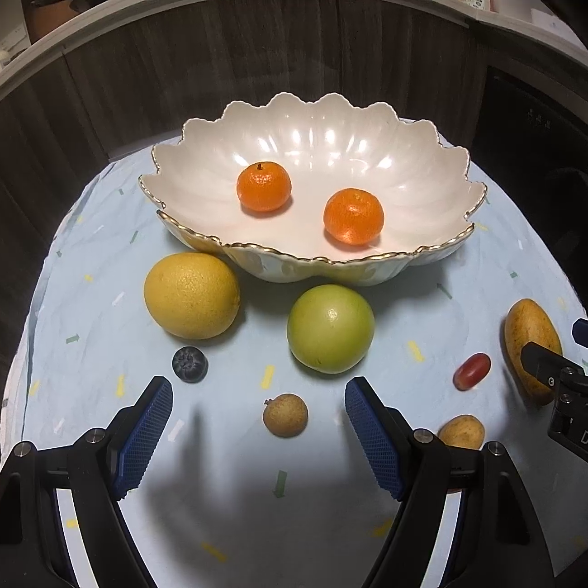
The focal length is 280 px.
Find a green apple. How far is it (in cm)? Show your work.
Pixel: (330, 323)
Opposite edges: (311, 368), (348, 288)
Size in the image = √((348 - 311)² + (368 - 288)²) = 88 px
Actual size ≈ 4.5 cm
Distance = focal length × actual size / size in the image = 280 × 4.5 / 88 = 14.3 cm
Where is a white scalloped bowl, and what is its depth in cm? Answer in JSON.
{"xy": [330, 145], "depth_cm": 27.5}
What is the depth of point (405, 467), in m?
0.06
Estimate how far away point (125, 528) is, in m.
0.04
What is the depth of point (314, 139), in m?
0.28
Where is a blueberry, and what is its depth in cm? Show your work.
Pixel: (190, 364)
Opposite edges: (176, 351), (203, 377)
Size in the image = √((203 - 176)² + (377 - 351)²) = 37 px
Actual size ≈ 2.3 cm
Distance = focal length × actual size / size in the image = 280 × 2.3 / 37 = 17.4 cm
